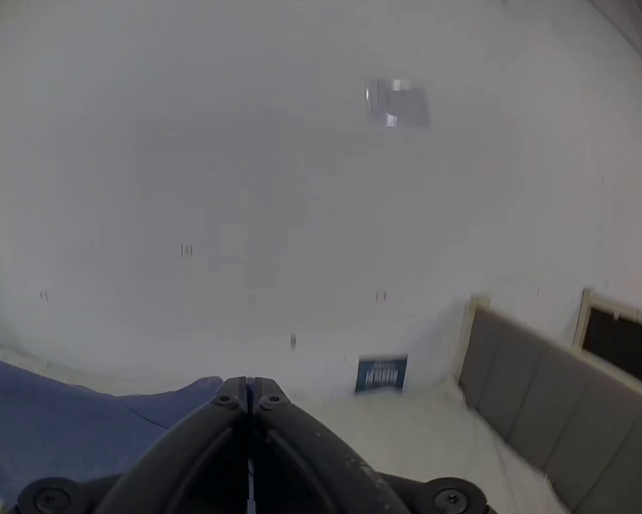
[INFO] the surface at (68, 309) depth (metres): 0.758
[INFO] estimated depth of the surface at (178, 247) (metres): 0.802
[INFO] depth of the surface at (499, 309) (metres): 0.986
